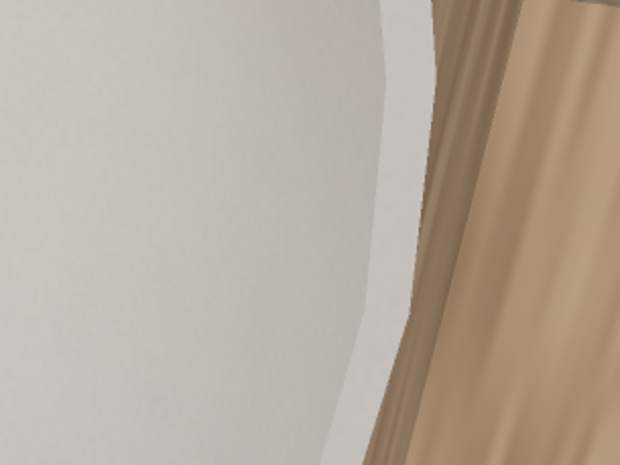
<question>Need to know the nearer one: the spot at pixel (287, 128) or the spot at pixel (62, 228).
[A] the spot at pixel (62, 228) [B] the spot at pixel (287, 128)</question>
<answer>[B] the spot at pixel (287, 128)</answer>
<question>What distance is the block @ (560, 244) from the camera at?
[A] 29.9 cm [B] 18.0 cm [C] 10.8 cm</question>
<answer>[C] 10.8 cm</answer>
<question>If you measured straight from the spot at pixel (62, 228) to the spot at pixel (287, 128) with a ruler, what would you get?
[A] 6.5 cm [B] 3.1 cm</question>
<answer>[B] 3.1 cm</answer>
